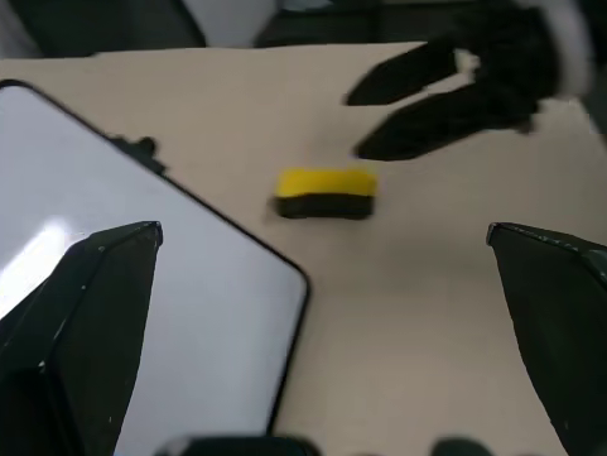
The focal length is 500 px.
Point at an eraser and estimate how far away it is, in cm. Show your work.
Location: (324, 193)
Endpoints: (275, 192), (375, 194)
Size in pixels = √((375 − 275)² + (194 − 192)²) = 100 px
Actual size ≈ 7.3 cm
Distance from the camera = focal length × actual size ÷ size in pixels = 500 × 7.3 ÷ 100 = 36.5 cm
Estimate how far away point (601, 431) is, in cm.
6.9
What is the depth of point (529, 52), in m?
0.248
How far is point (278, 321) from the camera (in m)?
0.284
